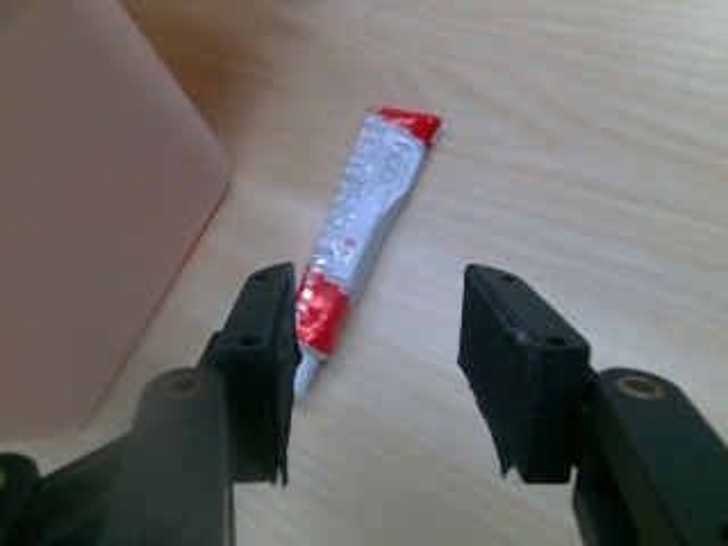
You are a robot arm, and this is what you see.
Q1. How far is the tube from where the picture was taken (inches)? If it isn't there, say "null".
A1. Approx. 7.8 inches

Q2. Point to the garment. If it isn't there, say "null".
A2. null

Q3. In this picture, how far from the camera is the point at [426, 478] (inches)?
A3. Approx. 7.1 inches

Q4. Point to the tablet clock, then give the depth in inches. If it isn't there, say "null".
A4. null

